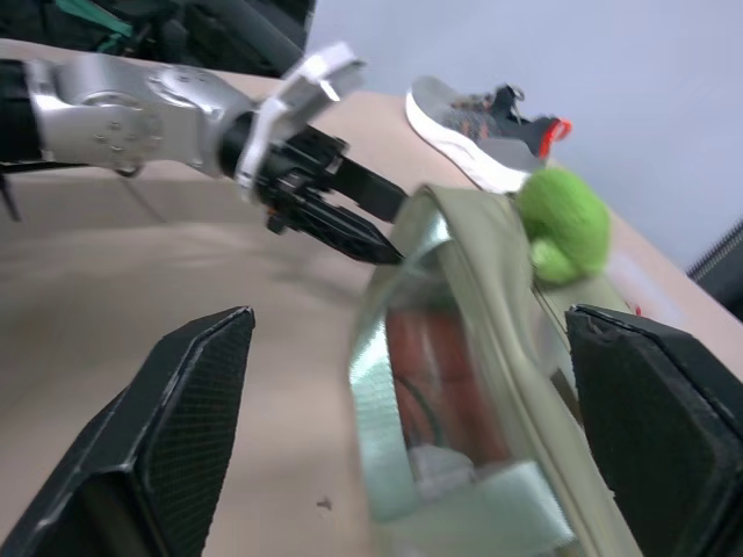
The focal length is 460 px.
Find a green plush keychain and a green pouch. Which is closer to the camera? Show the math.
Green plush keychain: pixel (565, 219), depth ≈ 23.7 cm
Green pouch: pixel (493, 353), depth ≈ 20.4 cm
Depths: 20.4 < 23.7
Closer to the camera: green pouch
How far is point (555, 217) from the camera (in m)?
0.24
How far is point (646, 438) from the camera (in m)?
0.07
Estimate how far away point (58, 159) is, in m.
0.27
